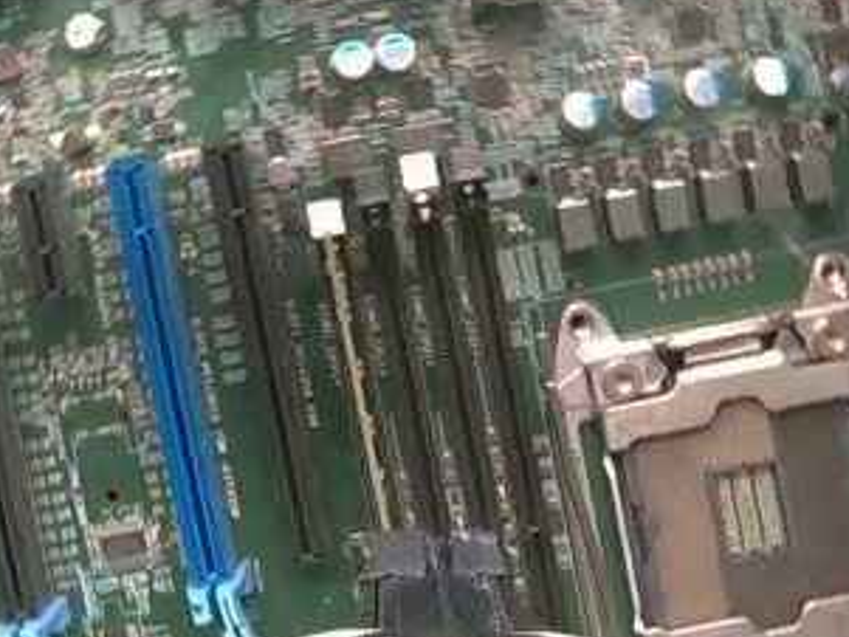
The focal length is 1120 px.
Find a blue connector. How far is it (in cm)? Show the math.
Location: (170, 367)
Endpoints: (132, 160), (218, 597)
Apparent span = √((218 − 132)² + (597 − 160)²) = 445 px
Real span ≈ 9.3 cm
Depth = focal length × real span / apparent span = 1120 × 9.3 / 445 = 23.4 cm
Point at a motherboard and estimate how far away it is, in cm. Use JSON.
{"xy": [596, 229], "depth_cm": 23.7}
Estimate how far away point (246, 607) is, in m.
0.236
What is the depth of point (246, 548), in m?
0.241
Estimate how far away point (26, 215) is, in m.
0.230
